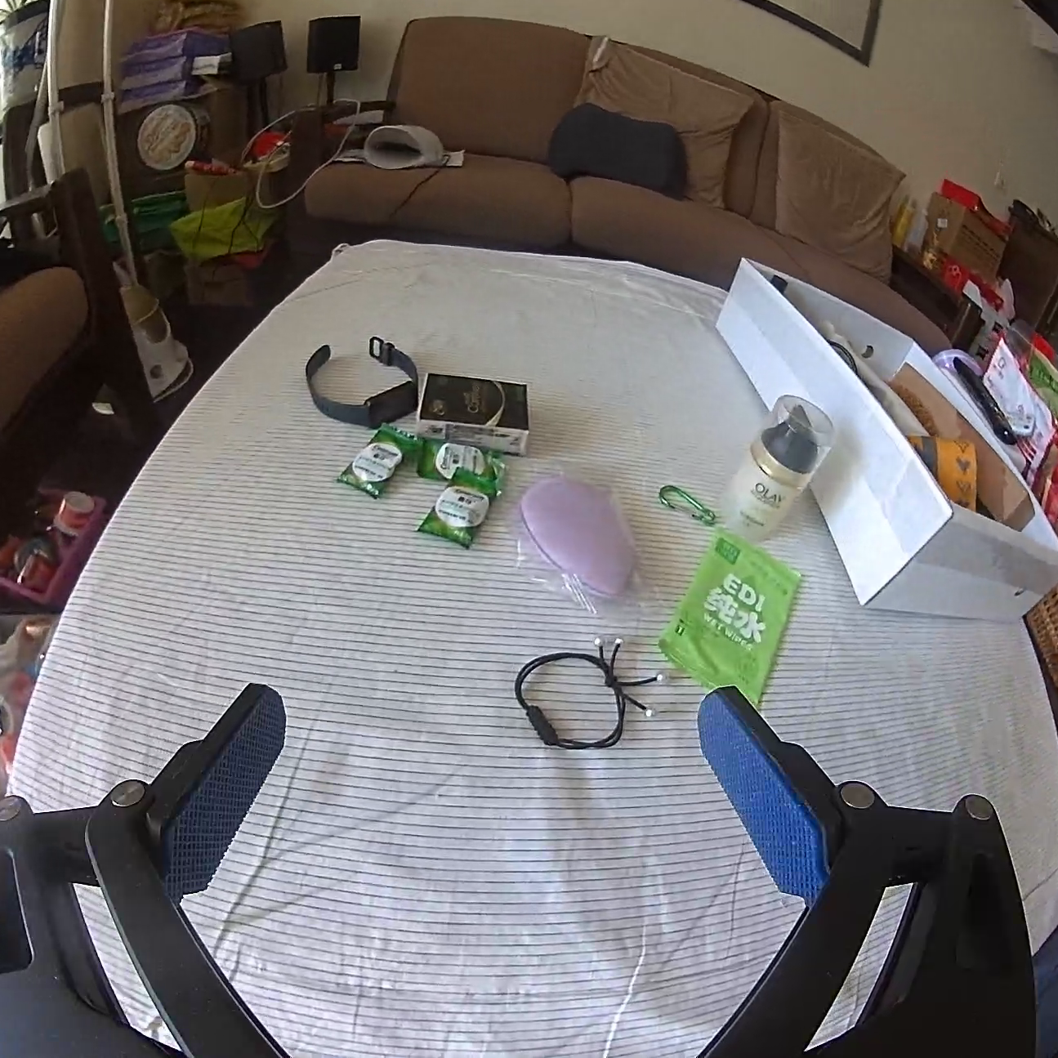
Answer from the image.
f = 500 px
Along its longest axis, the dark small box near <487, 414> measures 73 mm.
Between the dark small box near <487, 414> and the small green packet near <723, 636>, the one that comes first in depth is the small green packet.
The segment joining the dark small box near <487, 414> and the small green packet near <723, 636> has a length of 203 mm.
